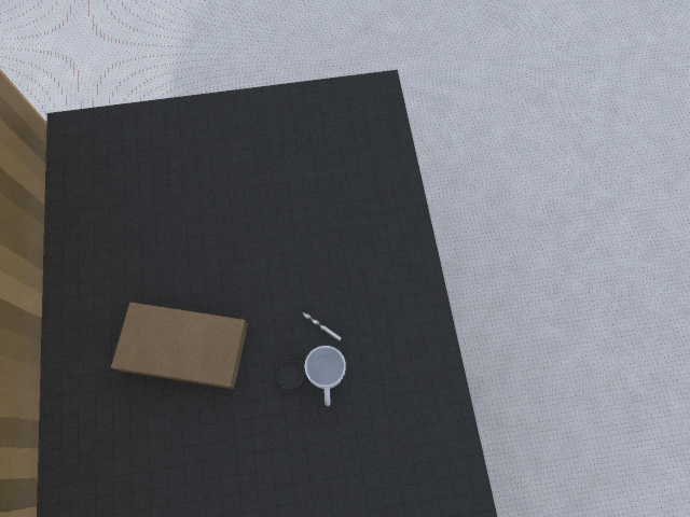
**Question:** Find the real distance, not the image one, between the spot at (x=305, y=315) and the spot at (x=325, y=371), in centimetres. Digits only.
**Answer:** 11.9

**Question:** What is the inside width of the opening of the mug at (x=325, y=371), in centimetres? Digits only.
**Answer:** 7.0

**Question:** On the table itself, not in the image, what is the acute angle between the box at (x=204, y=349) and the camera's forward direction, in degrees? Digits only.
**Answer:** 82

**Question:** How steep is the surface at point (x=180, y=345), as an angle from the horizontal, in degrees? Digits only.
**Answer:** 0

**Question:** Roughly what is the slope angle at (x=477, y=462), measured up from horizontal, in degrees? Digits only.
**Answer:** 0

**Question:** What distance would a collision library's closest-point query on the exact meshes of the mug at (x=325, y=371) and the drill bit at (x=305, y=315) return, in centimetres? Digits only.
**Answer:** 2.8

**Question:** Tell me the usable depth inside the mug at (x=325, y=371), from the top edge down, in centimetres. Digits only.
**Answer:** 5.8

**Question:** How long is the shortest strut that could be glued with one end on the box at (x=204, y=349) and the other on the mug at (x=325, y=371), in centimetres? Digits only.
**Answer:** 13.4

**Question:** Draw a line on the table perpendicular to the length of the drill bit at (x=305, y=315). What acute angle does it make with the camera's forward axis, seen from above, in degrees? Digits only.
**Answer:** 36

